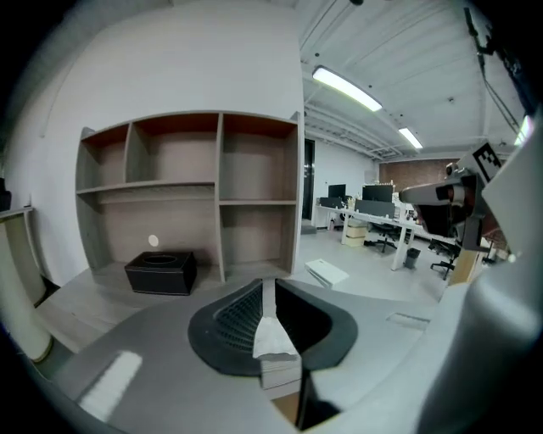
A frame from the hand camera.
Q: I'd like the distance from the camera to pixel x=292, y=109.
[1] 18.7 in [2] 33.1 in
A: 1
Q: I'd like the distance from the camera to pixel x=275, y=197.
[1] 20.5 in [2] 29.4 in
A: 1
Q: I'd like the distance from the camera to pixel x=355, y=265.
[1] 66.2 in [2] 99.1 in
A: 1
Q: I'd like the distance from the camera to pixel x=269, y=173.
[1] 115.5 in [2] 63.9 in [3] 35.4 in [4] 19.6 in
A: 4
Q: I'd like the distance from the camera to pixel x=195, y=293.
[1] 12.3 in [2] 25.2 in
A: 1
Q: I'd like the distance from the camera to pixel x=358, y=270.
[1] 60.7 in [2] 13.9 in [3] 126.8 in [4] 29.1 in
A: 1
